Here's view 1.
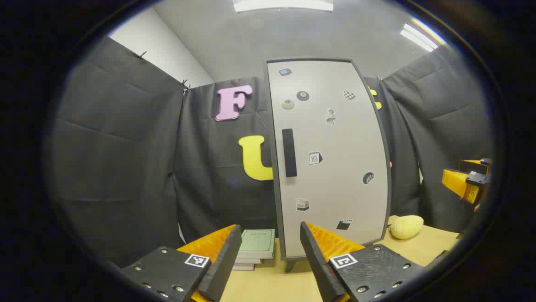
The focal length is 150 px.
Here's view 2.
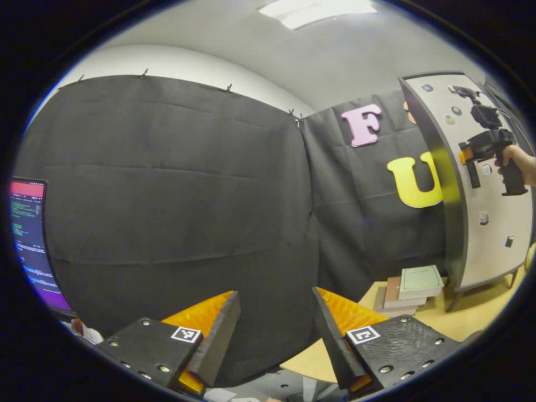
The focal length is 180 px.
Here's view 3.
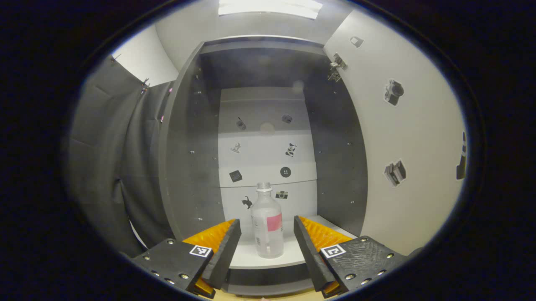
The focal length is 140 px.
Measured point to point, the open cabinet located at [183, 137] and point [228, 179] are 283 millimetres apart.
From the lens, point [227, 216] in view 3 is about 439 millimetres away.
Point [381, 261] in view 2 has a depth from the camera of 775 millimetres.
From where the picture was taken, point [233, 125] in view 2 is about 932 millimetres away.
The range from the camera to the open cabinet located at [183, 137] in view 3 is 226 millimetres.
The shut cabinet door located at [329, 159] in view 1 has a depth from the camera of 430 millimetres.
